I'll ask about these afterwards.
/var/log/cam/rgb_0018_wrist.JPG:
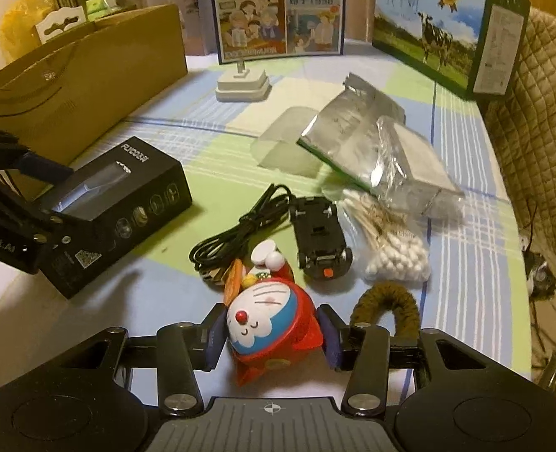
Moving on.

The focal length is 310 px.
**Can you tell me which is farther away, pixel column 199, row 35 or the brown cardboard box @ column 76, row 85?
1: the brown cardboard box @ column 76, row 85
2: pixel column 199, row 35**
2: pixel column 199, row 35

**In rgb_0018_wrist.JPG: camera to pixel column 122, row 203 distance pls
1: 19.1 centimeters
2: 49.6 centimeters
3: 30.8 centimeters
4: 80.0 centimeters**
1: 19.1 centimeters

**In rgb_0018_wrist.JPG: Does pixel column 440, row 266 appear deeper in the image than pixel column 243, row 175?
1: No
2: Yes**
1: No

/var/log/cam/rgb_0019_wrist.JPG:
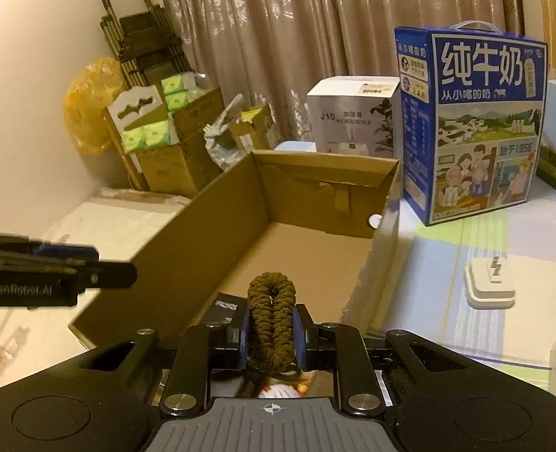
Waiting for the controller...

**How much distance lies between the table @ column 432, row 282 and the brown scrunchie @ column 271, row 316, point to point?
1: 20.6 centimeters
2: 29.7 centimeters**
2: 29.7 centimeters

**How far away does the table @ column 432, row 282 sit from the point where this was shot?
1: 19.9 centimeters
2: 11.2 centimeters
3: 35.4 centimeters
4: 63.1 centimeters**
3: 35.4 centimeters

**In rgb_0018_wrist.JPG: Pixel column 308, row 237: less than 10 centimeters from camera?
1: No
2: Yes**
1: No

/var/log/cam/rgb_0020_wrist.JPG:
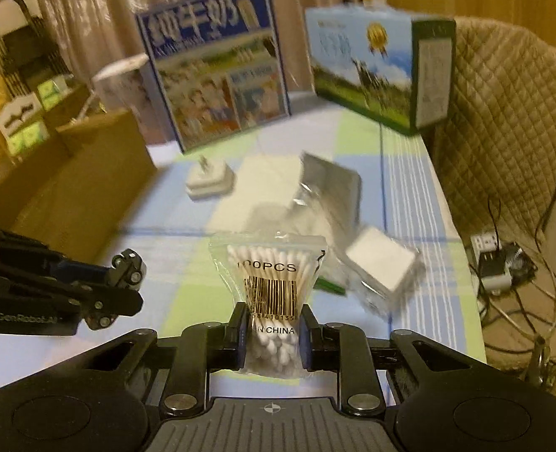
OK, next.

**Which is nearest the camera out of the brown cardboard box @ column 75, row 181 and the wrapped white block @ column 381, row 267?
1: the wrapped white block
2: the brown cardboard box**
1: the wrapped white block

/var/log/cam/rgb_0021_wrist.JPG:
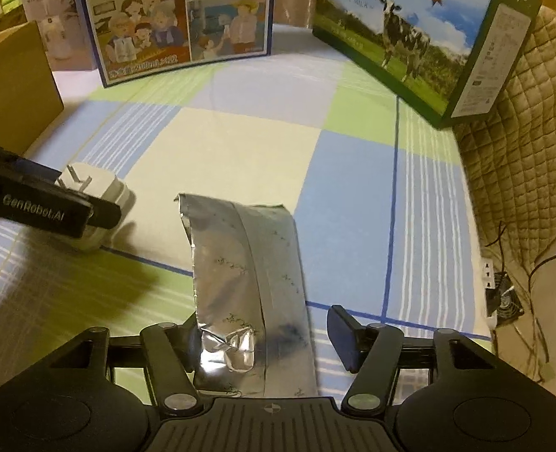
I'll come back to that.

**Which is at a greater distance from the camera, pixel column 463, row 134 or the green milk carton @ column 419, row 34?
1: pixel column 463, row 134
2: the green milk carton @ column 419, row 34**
1: pixel column 463, row 134

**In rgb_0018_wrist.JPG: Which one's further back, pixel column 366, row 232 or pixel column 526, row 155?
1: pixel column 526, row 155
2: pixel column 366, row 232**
1: pixel column 526, row 155

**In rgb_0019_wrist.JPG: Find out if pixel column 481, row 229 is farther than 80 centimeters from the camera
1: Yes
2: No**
2: No

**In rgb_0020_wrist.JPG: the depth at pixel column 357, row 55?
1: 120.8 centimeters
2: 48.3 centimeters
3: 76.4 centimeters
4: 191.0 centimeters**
2: 48.3 centimeters

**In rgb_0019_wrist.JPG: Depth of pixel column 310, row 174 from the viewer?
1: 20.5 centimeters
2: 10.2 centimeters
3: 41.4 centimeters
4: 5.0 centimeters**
3: 41.4 centimeters

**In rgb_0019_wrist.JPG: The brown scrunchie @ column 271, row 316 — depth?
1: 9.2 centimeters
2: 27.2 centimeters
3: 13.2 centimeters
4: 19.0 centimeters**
3: 13.2 centimeters

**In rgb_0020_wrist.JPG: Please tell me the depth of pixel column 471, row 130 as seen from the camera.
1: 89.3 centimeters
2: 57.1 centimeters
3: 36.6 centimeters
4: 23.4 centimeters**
2: 57.1 centimeters

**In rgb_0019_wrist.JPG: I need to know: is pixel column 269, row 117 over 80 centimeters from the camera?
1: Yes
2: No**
1: Yes

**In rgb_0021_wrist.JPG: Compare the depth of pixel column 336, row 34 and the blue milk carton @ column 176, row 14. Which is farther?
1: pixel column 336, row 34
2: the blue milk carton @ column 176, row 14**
1: pixel column 336, row 34

